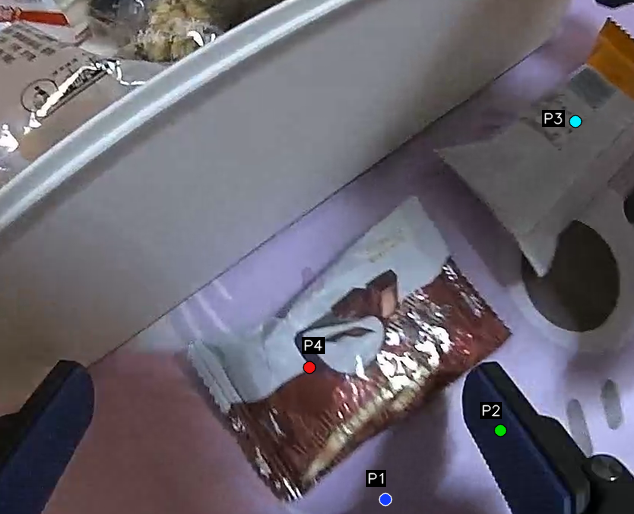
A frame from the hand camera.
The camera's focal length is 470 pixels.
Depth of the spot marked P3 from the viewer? 13.8 centimeters
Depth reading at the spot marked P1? 11.8 centimeters
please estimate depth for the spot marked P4 11.9 centimeters
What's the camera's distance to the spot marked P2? 9.1 centimeters
